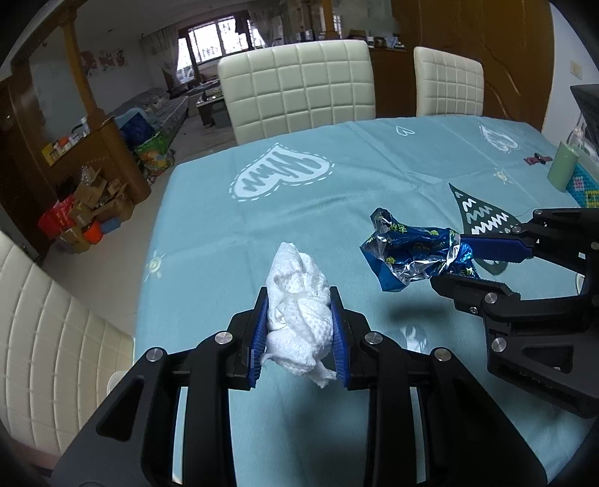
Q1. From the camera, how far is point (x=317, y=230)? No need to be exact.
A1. Somewhere near 10 inches.

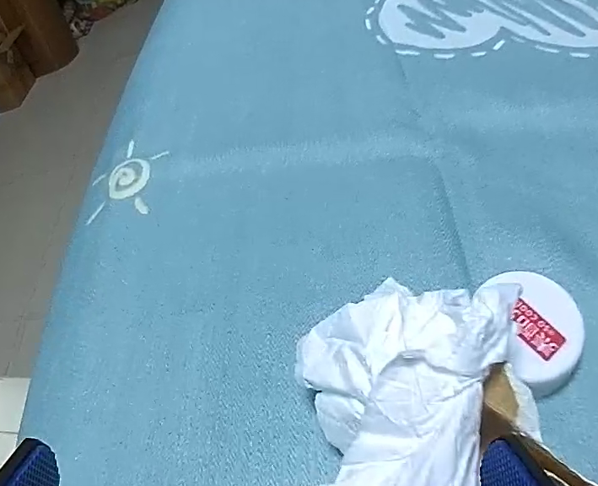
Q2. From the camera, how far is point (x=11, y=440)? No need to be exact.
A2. Somewhere near 19 inches.

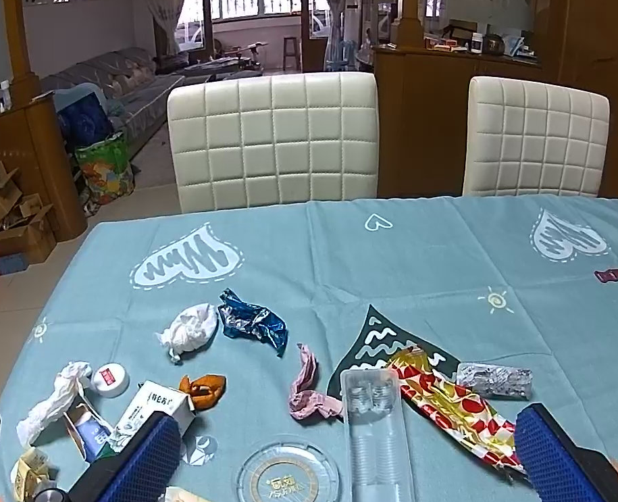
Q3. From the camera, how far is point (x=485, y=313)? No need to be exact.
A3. Somewhere near 18 inches.

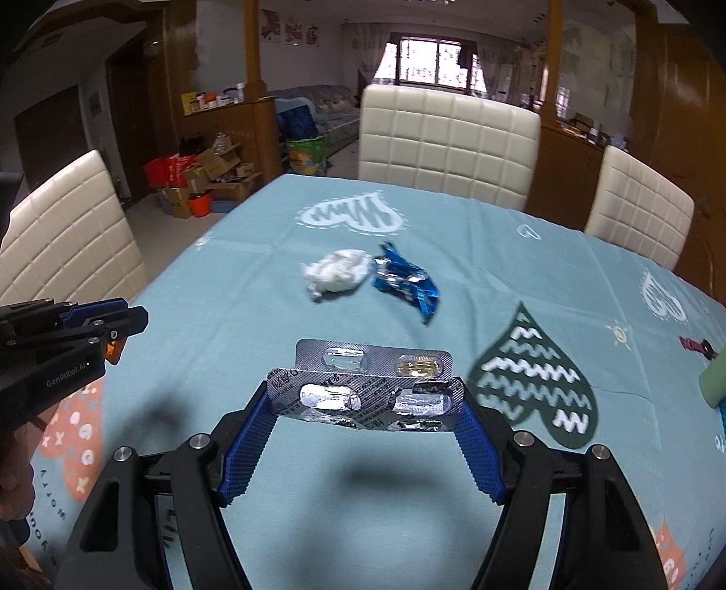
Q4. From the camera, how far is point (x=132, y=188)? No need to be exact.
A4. Somewhere near 101 inches.

